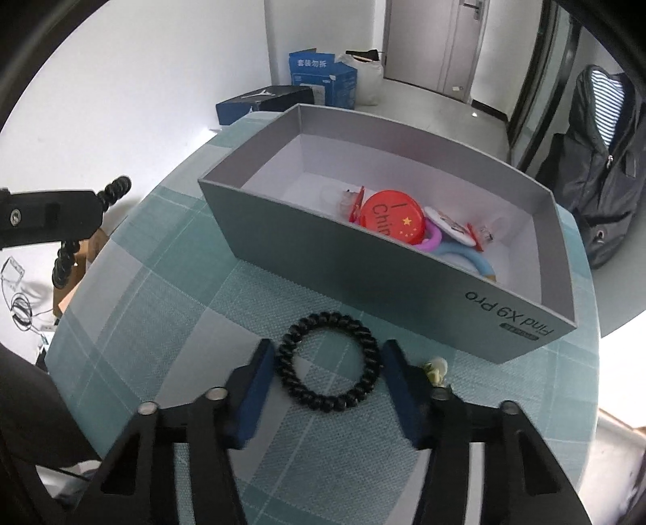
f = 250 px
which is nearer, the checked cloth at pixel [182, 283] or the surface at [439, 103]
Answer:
Of the checked cloth at pixel [182, 283] and the surface at [439, 103], the one in front from the camera's view is the checked cloth at pixel [182, 283].
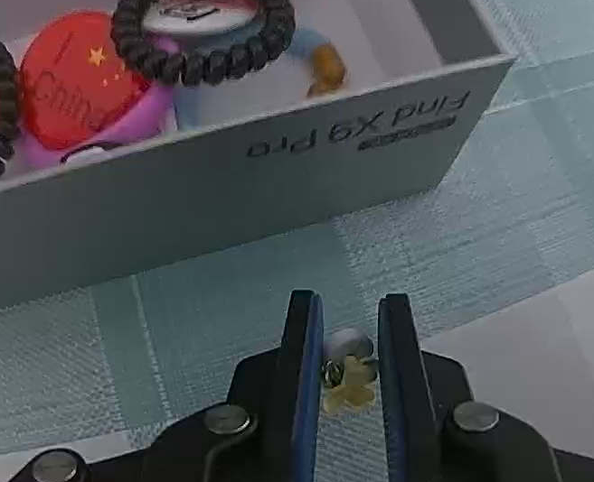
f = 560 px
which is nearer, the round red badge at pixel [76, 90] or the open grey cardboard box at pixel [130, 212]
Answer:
Of the round red badge at pixel [76, 90] and the open grey cardboard box at pixel [130, 212], the one in front from the camera's view is the open grey cardboard box.
